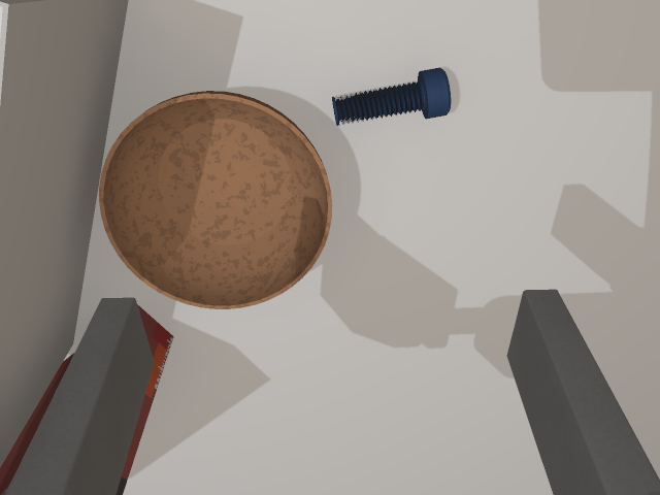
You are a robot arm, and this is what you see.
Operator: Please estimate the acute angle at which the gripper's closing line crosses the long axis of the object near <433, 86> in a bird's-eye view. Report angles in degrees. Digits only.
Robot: 9
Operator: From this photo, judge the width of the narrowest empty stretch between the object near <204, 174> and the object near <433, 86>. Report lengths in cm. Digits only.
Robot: 1.4
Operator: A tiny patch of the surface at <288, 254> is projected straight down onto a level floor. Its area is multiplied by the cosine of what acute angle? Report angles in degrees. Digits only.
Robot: 62
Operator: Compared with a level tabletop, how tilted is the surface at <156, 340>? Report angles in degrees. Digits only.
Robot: 90
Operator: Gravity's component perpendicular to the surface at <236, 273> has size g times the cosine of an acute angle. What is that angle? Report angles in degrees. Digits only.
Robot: 59
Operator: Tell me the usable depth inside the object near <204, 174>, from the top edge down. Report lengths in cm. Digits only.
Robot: 3.0
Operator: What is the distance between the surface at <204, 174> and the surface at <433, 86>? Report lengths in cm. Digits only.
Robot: 10.0
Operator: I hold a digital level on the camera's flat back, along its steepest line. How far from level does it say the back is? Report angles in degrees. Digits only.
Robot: 25
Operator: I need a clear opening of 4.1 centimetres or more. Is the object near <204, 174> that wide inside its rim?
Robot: yes
